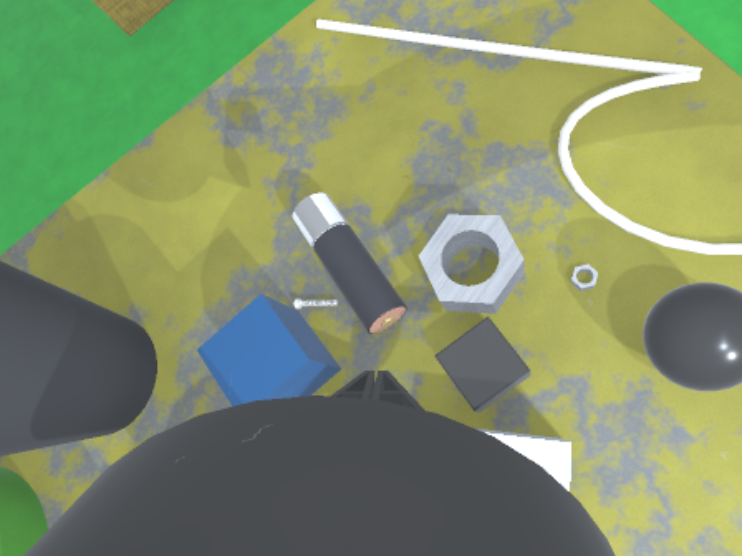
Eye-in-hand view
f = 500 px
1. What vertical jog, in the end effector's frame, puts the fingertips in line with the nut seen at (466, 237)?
Up 0.9 inches.
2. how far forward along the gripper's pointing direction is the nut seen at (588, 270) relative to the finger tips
3.4 inches.
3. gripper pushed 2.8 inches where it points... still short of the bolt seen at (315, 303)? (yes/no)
Yes.
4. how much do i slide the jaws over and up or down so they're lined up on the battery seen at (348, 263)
Left 0.7 inches, up 0.5 inches.
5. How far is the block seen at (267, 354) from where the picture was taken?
8.0 inches.
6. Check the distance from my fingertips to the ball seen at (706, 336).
4.4 inches.
